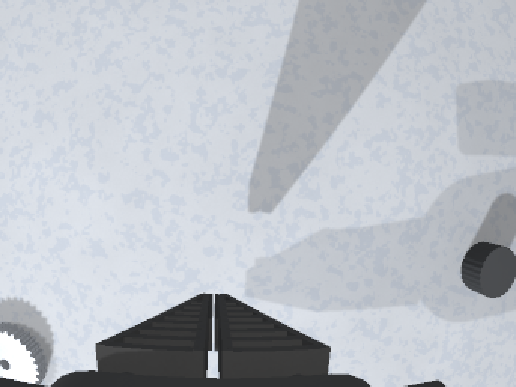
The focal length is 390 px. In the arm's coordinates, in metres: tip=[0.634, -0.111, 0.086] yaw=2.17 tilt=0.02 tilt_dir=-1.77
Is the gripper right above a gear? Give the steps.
Gear: at (11, 354)
Spot straight below the gripper: (214, 287)
Gap right in the image ≈ -0.106 m
Gap up in the image ≈ -0.043 m
Image right, in the arm's axes = (cos(yaw), sin(yaw)) = (cos(2.17), sin(2.17)) = (-0.564, 0.826)
Image up, in the arm's axes = (-sin(yaw), cos(yaw)) = (-0.826, -0.564)
Move = gap right · image right + gap up · image up = -0.106 · (-0.564, 0.826) + (-0.043) · (-0.826, -0.564) = (0.095, -0.063) m
Goal = tip + move = (0.634, -0.111) + (0.095, -0.063) = (0.729, -0.174) m
Length of the move = √(0.095² + (-0.063)²) = 0.114 m
Lined up (within 0.02 m)? 0.114 ≥ 0.02, so no
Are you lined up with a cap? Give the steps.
Cap: at (489, 268)
Spot straight below the gripper: (214, 287)
Gap right in the image ≈ 0.140 m
Gap up in the image ≈ 0.008 m
Image right, in the arm's axes = (cos(yaw), sin(yaw)) = (cos(2.17), sin(2.17)) = (-0.564, 0.826)
Image up, in the arm's axes = (-sin(yaw), cos(yaw)) = (-0.826, -0.564)
Move = gap right · image right + gap up · image up = 0.140 · (-0.564, 0.826) + 0.008 · (-0.826, -0.564) = (-0.086, 0.111) m
Goal = tip + move = (0.634, -0.111) + (-0.086, 0.111) = (0.548, 0.000) m
Length of the move = √((-0.086)² + 0.111²) = 0.140 m
Lined up (within 0.02 m)? 0.140 ≥ 0.02, so no
